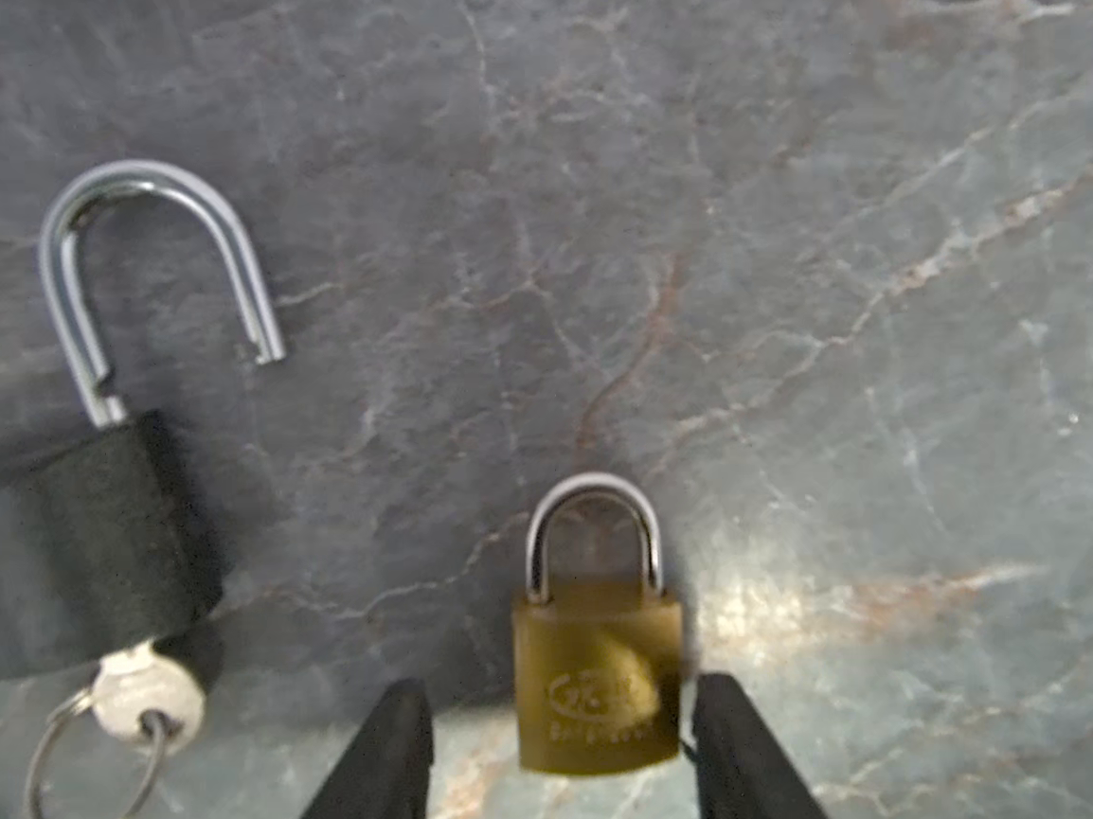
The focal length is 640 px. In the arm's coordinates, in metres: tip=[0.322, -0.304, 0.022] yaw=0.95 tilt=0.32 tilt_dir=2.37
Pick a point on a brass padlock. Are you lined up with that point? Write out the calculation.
Brass padlock: at (595, 662)
Going straight down, the gripper lands at: (546, 726)
Gap right in the image ≈ 0.007 m
Gap up in the image ≈ 0.010 m
Image right, in the arm's axes = (cos(yaw), sin(yaw)) = (cos(0.95), sin(0.95)) = (0.582, 0.813)
Image up, in the arm's axes = (-sin(yaw), cos(yaw)) = (-0.813, 0.582)
Move = gap right × image right + gap up × image up = 0.007 × (0.582, 0.813) + 0.010 × (-0.813, 0.582) = (-0.004, 0.012) m
Goal = tip + move = (0.322, -0.304) + (-0.004, 0.012) = (0.318, -0.292) m
Distance to move = √((-0.004)² + 0.012²) = 0.013 m
Lined up (within 0.02 m)? 0.013 < 0.02, so yes
